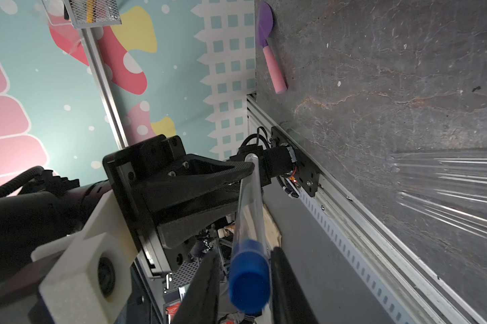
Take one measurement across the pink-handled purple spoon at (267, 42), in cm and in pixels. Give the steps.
Real span ≈ 21.3 cm
Opposite edges: (260, 2), (277, 93)
Apparent span = √((277 - 260)² + (93 - 2)²) = 93 px
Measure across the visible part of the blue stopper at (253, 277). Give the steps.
Real span ≈ 1.4 cm
Opposite edges: (228, 277), (269, 277)
Apparent span = 269 - 228 = 41 px
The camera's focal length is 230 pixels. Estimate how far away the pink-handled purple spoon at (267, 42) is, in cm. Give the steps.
Distance from the camera = focal length · real span / apparent span = 230 · 21.3 / 93 = 52.7 cm
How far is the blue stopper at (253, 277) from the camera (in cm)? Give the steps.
Distance from the camera = focal length · real span / apparent span = 230 · 1.4 / 41 = 7.9 cm
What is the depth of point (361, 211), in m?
0.354
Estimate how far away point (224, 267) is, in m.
0.766
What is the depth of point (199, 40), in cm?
65.3
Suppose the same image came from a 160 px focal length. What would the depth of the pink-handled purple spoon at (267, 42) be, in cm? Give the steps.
Distance from the camera = focal length · real span / apparent span = 160 · 21.3 / 93 = 36.6 cm
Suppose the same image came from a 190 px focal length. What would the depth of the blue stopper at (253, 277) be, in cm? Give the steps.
Distance from the camera = focal length · real span / apparent span = 190 · 1.4 / 41 = 6.5 cm
